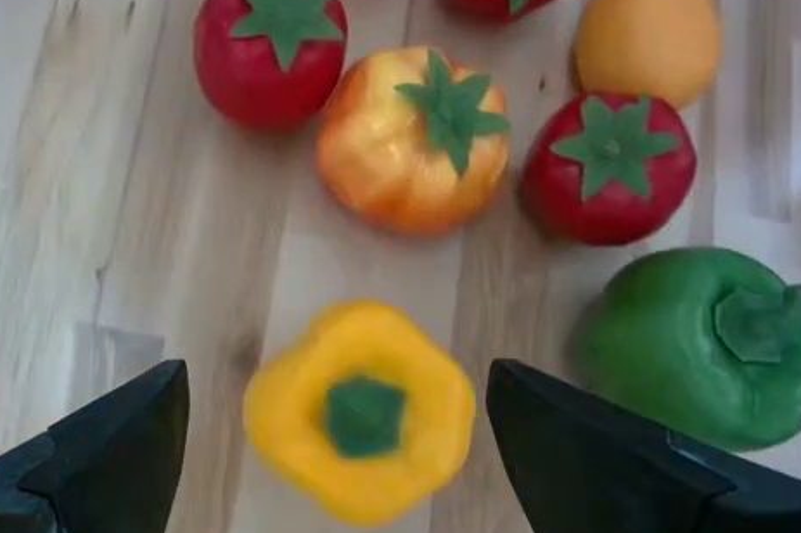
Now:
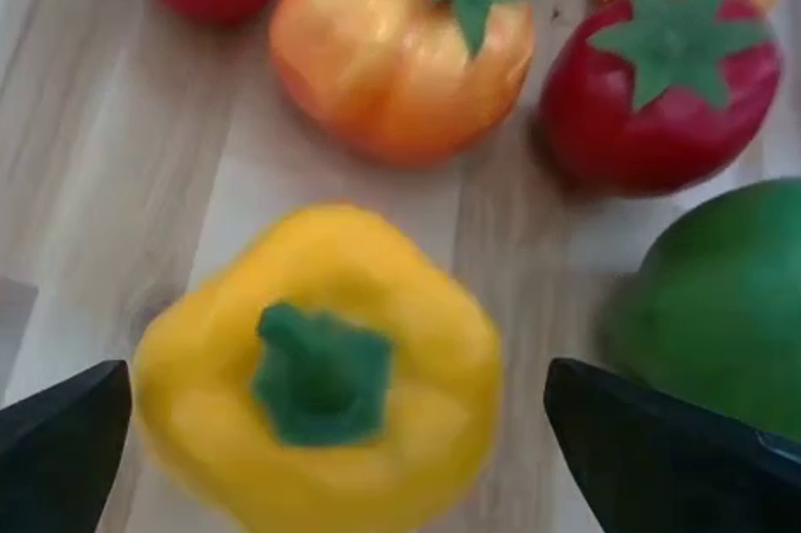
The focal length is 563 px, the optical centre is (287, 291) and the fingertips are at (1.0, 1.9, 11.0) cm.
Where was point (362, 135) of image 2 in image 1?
[385, 222]
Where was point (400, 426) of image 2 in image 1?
[408, 444]
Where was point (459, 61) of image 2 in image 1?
[451, 181]
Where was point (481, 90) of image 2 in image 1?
[469, 194]
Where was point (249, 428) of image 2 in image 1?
[322, 449]
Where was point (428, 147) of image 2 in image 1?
[434, 229]
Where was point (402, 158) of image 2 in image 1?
[415, 233]
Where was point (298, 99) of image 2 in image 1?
[337, 193]
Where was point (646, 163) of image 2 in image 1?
[597, 231]
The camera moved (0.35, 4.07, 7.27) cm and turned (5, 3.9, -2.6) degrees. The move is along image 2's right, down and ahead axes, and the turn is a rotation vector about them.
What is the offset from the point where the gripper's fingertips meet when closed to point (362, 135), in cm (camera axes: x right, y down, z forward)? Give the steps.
In image 1: (385, 222)
Lens distortion: small
Without the rotation = (385, 222) rotated by (-5, -3.9, 2.6) degrees = (347, 275)
Shift in y = 275 − 135 = 140 px
Pixels from centre = 275 − 291 = -16 px
Depth = (focal length × move down − pixels from centre × move ahead) ÷ shift = (563 × 4.07 − (-16) × 7.27) ÷ 140 = (2291.41 − (-116.32)) ÷ 140 = 2407.73 ÷ 140 = 17.2 cm
Right of the camera = (x − centre x) × depth ÷ focal length = (362 − 287) × 17.2 ÷ 563 = 2.3 cm
Down from the camera = (y − centre y) × depth ÷ focal length = (135 − 291) × 17.2 ÷ 563 = -4.8 cm
Offset = (right, down, depth) − fingertips = (2.3, -4.8, 17.2) − (1.0, 1.9, 11.0) = (1.3, -6.7, 6.2) cm
Between the fingers? no
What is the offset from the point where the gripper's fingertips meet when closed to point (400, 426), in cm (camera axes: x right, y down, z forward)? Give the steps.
In image 1: (408, 444)
Lens distortion: small
Without the rotation = (408, 444) rotated by (-5, -3.9, 2.6) degrees = (363, 501)
Shift in y = 501 − 426 = 75 px
Pixels from centre = 501 − 291 = 210 px
Depth = (focal length × move down − pixels from centre × move ahead) ÷ shift = (563 × 4.07 − 210 × 7.27) ÷ 75 = (2291.41 − 1526.7) ÷ 75 = 764.71 ÷ 75 = 10.2 cm
Right of the camera = (x − centre x) × depth ÷ focal length = (400 − 287) × 10.2 ÷ 563 = 2.0 cm
Down from the camera = (y − centre y) × depth ÷ focal length = (426 − 291) × 10.2 ÷ 563 = 2.4 cm
Offset = (right, down, depth) − fingertips = (2.0, 2.4, 10.2) − (1.0, 1.9, 11.0) = (1.0, 0.5, -0.8) cm
Between the fingers? yes
